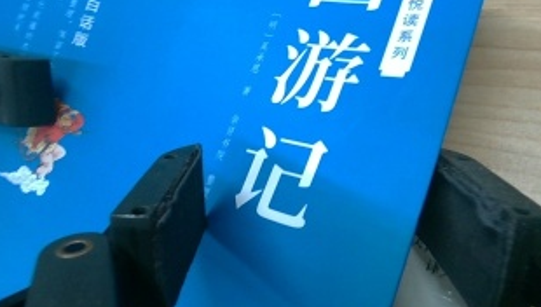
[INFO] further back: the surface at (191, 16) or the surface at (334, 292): The surface at (191, 16).
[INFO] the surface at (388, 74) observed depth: 0.09 m.
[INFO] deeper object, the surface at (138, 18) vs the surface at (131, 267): The surface at (138, 18).
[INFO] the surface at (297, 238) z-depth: 0.09 m.
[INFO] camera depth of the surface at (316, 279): 0.08 m.
